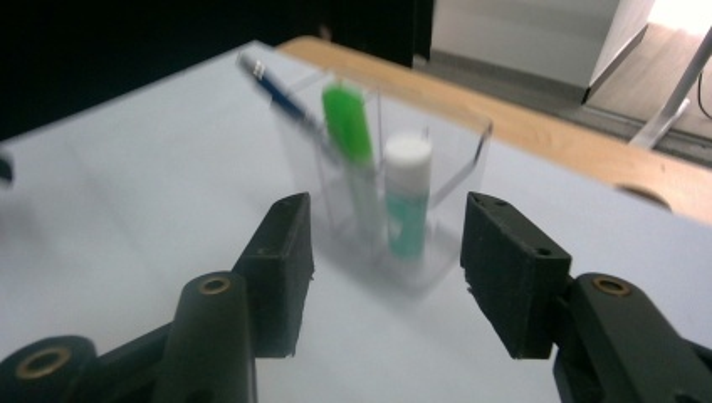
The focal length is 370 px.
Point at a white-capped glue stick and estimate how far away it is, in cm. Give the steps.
Location: (408, 148)
Opposite edges: (408, 133), (408, 259)
Size in the image = 259 - 133 = 126 px
Real size ≈ 8.1 cm
Depth = focal length · real size / size in the image = 370 · 8.1 / 126 = 23.8 cm
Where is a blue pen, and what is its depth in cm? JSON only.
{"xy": [314, 126], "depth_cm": 21.3}
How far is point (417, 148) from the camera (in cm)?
22.6
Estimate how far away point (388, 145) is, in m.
0.231
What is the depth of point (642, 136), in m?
1.270
